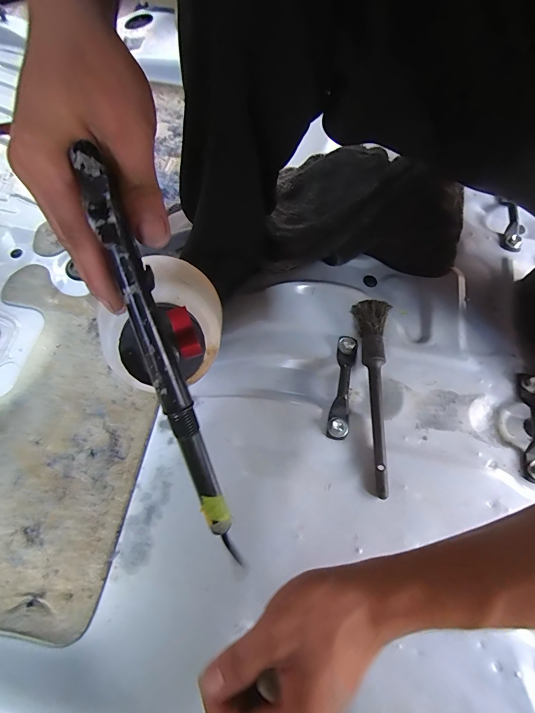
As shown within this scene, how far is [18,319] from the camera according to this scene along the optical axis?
1.799 feet

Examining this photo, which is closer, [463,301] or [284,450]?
[284,450]

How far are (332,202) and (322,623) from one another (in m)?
0.437

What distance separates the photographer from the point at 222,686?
0.224 metres

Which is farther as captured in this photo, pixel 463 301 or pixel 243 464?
pixel 463 301

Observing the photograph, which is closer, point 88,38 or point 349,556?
point 88,38

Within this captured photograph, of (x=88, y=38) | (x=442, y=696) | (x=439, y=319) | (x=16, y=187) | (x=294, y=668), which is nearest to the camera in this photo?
(x=88, y=38)

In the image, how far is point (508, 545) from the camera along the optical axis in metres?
0.225

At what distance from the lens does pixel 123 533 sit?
1.421 feet

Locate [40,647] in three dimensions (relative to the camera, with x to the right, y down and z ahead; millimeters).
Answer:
(-228, 292, 369)

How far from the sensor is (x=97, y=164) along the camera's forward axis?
186 mm

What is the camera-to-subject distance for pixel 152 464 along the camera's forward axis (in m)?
0.464

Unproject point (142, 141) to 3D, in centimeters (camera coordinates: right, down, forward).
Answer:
(-6.7, -11.5, 19.7)

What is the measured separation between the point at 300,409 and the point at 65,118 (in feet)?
1.063

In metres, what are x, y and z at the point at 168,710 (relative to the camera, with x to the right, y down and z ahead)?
(-0.083, 0.297, 0.308)

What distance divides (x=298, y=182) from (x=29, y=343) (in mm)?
439

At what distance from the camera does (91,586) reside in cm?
40.9

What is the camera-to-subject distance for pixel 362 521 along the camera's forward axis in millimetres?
362

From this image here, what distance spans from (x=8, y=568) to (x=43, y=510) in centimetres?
6.4

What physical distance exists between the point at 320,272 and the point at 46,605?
1.646 feet

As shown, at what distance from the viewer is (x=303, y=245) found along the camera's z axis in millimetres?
475

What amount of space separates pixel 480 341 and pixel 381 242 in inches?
6.99

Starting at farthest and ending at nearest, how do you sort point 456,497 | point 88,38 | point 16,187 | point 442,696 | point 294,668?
point 16,187, point 456,497, point 442,696, point 294,668, point 88,38
